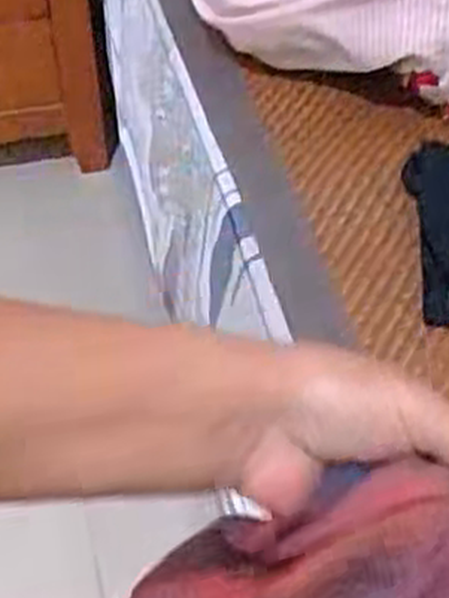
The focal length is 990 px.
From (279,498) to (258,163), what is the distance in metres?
0.475

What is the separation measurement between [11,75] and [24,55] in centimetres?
3.6

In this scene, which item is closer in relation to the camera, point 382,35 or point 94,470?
point 94,470

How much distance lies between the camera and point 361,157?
2.538ft

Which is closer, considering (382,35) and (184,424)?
(184,424)

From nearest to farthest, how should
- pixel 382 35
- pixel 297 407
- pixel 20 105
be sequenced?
1. pixel 297 407
2. pixel 382 35
3. pixel 20 105

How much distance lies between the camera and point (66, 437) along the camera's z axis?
13.81 inches

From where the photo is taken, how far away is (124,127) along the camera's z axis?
3.792ft

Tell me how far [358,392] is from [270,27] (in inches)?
19.74

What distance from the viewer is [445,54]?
29.40 inches

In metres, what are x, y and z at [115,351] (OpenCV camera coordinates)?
(-0.038, 0.018, 0.353)

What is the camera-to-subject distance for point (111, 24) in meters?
1.123

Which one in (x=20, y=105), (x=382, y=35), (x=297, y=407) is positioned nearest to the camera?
(x=297, y=407)

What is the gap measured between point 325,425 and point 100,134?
1177mm

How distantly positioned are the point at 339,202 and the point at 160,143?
272 millimetres

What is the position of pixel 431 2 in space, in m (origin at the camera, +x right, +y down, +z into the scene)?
(0.156, -0.225, 0.728)

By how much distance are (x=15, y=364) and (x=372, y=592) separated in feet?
0.492

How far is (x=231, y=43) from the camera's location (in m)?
0.838

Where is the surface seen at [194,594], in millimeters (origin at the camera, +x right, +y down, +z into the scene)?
(-12, 129, 450)

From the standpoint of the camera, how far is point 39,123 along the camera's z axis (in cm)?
146.4

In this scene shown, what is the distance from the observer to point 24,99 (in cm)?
144.1

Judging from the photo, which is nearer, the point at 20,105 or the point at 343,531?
the point at 343,531

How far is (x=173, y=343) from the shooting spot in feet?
1.169
